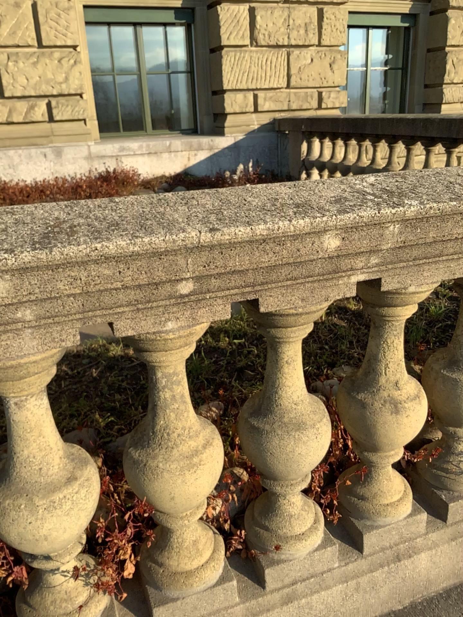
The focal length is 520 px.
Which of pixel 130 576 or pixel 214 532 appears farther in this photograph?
pixel 214 532

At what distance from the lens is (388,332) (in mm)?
1138

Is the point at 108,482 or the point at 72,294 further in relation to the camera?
the point at 108,482

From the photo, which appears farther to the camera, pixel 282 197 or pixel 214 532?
pixel 214 532

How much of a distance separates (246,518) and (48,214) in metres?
0.84

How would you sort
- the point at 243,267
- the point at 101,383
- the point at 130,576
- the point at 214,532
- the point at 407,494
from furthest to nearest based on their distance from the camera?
the point at 101,383, the point at 407,494, the point at 214,532, the point at 130,576, the point at 243,267

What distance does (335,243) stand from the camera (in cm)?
83

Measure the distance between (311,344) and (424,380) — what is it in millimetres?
485

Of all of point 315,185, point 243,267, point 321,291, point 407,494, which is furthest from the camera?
point 407,494

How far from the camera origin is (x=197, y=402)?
5.58 feet

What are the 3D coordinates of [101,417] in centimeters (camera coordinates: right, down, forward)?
(-40, 36, 162)

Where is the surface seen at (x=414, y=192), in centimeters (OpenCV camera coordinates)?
(32, -19, 90)

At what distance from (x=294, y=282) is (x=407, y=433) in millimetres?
515

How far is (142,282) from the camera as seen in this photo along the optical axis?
756 mm

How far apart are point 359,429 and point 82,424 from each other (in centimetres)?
86

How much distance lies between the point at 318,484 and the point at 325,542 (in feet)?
0.43

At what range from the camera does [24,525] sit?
2.95 ft

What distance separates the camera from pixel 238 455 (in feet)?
4.27

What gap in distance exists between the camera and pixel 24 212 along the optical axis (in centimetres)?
78

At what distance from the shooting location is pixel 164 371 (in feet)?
3.13

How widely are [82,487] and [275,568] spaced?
50 centimetres

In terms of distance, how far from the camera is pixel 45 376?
2.85ft

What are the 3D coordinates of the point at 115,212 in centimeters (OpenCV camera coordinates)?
(-17, -13, 77)
